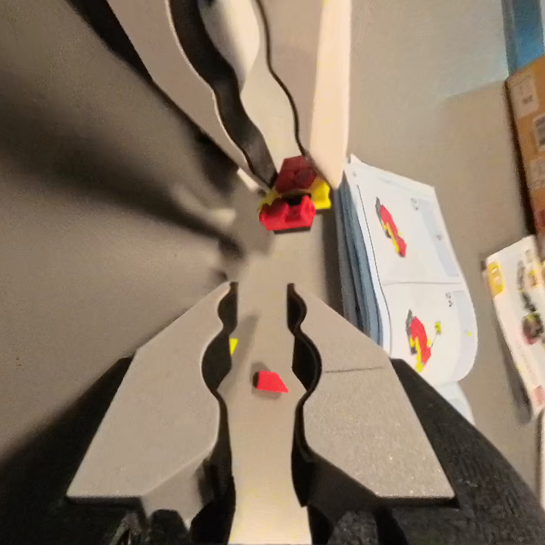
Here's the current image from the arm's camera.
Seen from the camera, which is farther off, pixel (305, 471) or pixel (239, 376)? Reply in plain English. Pixel (239, 376) is further.
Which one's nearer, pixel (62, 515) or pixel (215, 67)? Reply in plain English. The closer one is pixel (62, 515).
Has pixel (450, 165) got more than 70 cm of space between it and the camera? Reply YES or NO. NO
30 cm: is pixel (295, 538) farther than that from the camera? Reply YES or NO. NO
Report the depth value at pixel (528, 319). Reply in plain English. Depth: 32.4 cm.
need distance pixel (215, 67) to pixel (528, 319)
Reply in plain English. It comes to 32.5 cm.
